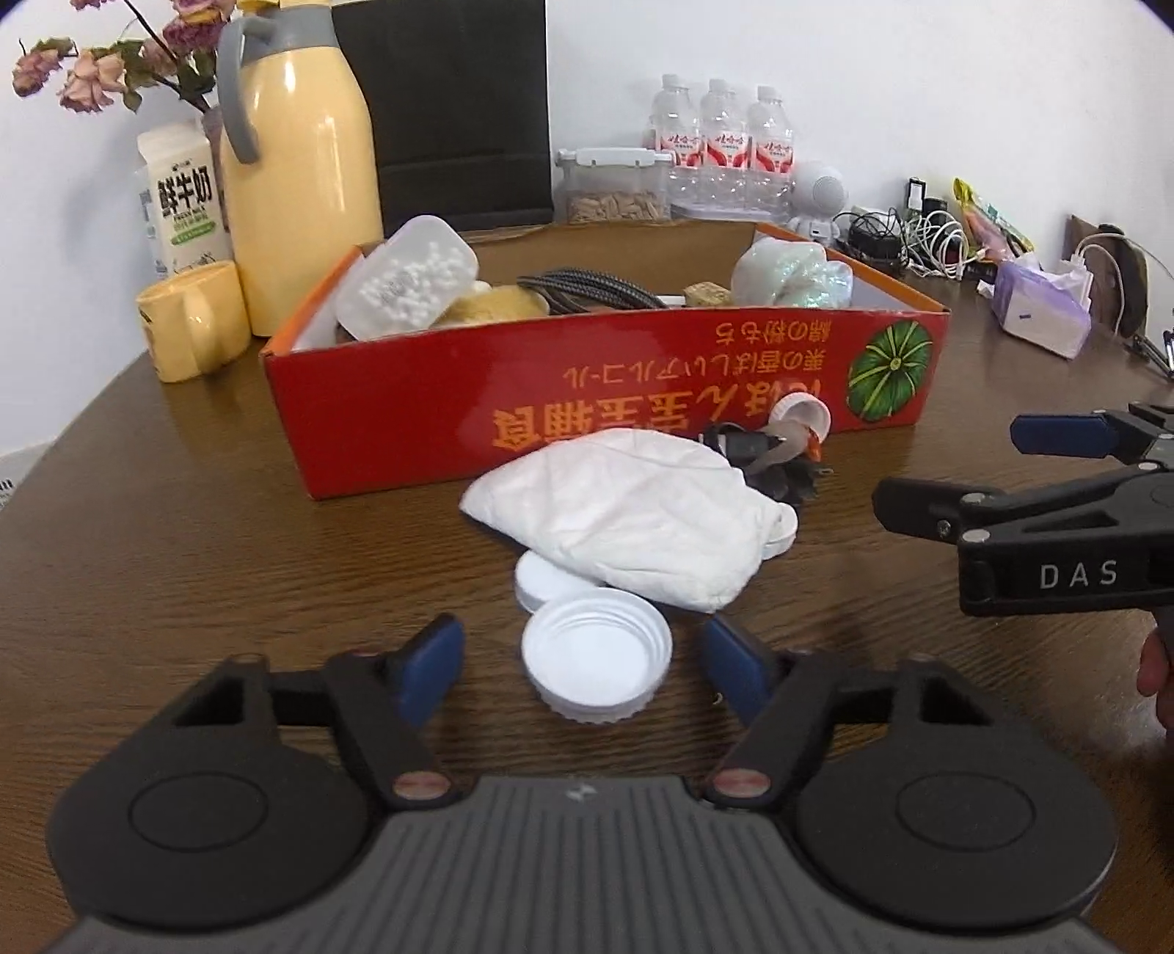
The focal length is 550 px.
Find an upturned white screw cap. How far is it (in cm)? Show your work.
Pixel: (595, 650)
Endpoints: (522, 654), (671, 654)
Size in pixels = 671 - 522 = 149 px
True size ≈ 4.1 cm
Depth = focal length * true size / size in pixels = 550 * 4.1 / 149 = 15.1 cm
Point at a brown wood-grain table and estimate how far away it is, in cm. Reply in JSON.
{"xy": [184, 529], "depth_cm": 21.0}
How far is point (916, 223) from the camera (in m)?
0.626
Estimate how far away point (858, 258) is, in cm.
63.3
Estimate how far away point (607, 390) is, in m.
0.221
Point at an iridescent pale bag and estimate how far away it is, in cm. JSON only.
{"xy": [792, 276], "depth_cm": 24.3}
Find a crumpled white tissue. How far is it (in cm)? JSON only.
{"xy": [632, 514], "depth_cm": 18.4}
